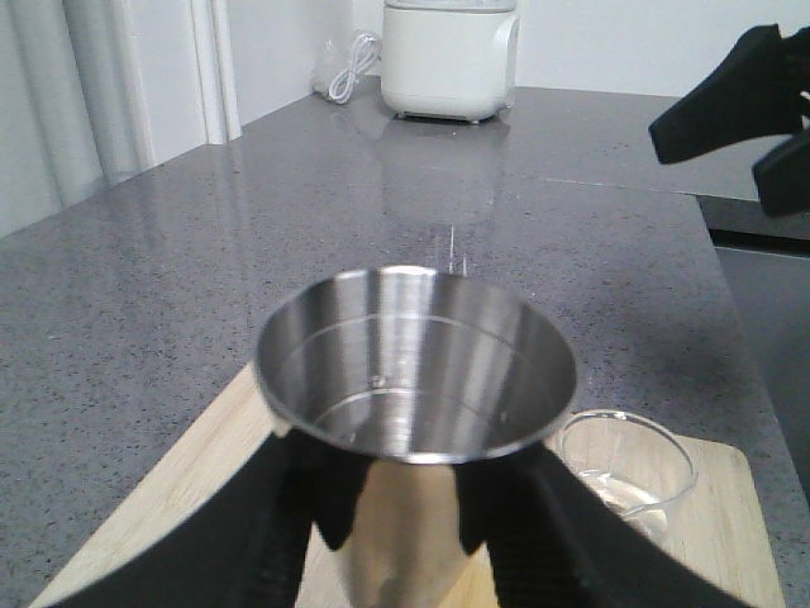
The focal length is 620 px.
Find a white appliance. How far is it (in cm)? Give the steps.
Location: (451, 56)
Endpoints: (381, 62), (515, 62)
Apparent size = 515 - 381 = 134 px
True size: about 21.3 cm
Depth = focal length * true size / apparent size = 620 * 21.3 / 134 = 98.6 cm
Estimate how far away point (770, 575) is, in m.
0.259
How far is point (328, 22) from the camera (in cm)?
118.2
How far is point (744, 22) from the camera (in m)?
1.176
